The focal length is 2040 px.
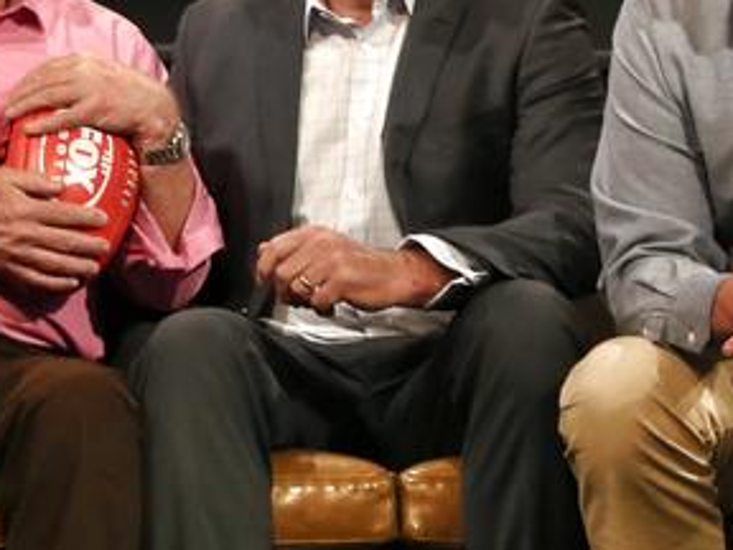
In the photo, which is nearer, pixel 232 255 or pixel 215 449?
pixel 215 449

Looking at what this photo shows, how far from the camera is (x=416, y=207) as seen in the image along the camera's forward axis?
102 inches

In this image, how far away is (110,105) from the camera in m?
2.47

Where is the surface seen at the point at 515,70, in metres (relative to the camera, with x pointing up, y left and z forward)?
(0.27, -0.19, 2.64)

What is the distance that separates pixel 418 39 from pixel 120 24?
430 millimetres

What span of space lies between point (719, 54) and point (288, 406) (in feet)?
2.17

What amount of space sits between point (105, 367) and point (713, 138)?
76 cm

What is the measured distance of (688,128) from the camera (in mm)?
2412

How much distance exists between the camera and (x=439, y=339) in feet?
8.12

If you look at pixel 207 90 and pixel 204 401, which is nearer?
pixel 204 401

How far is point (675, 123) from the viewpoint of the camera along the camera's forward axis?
2401 millimetres

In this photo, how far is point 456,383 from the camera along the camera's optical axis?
234 centimetres

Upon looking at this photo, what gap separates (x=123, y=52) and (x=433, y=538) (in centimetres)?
83

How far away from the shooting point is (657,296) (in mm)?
2264

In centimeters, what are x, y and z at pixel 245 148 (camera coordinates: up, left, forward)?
(16, 16, 264)

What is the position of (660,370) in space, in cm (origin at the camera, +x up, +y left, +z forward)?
(-10, -32, 219)

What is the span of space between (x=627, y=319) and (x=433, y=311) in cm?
31

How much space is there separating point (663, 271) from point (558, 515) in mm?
297

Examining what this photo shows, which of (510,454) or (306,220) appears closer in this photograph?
(510,454)

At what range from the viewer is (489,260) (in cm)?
243

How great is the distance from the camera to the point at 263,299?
2566mm
